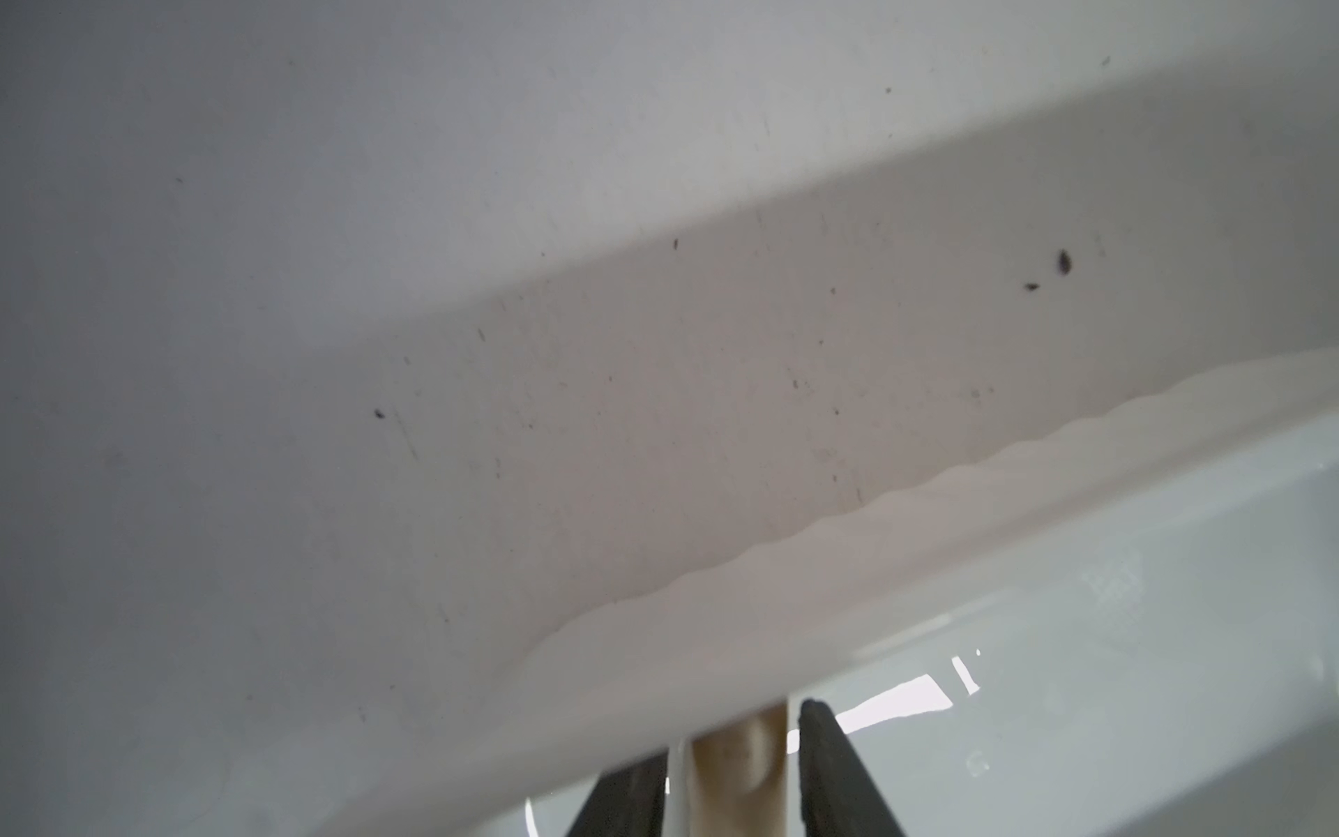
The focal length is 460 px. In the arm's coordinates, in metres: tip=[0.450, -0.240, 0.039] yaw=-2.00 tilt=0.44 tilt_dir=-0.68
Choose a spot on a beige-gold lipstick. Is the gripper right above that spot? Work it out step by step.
Beige-gold lipstick: at (738, 767)
Spot straight below the gripper: (712, 715)
Error right in the picture ≈ 0.004 m
Error up in the picture ≈ -0.006 m
Picture right, in the arm's axes = (cos(yaw), sin(yaw)) = (cos(-2.00), sin(-2.00)) = (-0.416, -0.909)
Picture up, in the arm's axes = (-sin(yaw), cos(yaw)) = (0.909, -0.416)
Move = error right · picture right + error up · picture up = 0.004 · (-0.416, -0.909) + (-0.006) · (0.909, -0.416) = (-0.007, -0.001) m
Target = tip + move = (0.450, -0.240) + (-0.007, -0.001) = (0.443, -0.241) m
Length of the move = √((-0.007)² + (-0.001)²) = 0.007 m
Lined up (within 0.02 m)? 0.007 < 0.02, so yes
